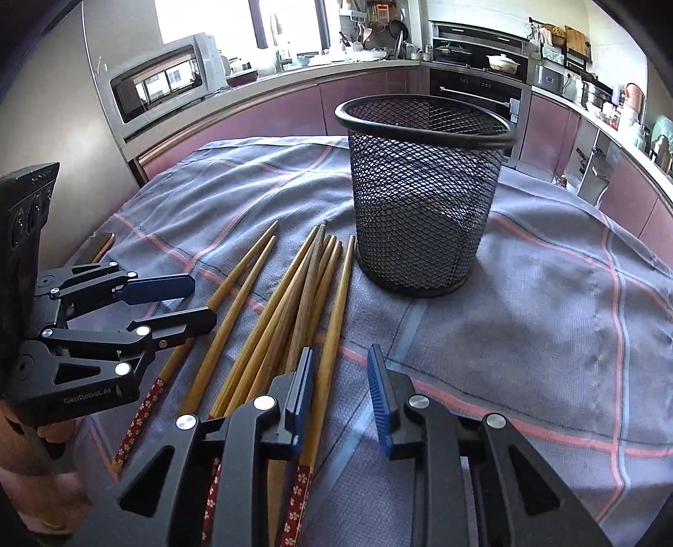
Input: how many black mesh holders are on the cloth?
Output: there's just one.
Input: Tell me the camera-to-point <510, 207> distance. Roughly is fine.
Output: 18 centimeters
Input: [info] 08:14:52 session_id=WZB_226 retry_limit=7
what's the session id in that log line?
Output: it's WZB_226
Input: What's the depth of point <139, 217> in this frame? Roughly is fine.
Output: 26 centimeters
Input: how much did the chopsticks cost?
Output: i can't tell the price from a photo.
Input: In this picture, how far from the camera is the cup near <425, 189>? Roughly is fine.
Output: 10 centimeters
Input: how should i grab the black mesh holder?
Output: pinch its rim or side gently
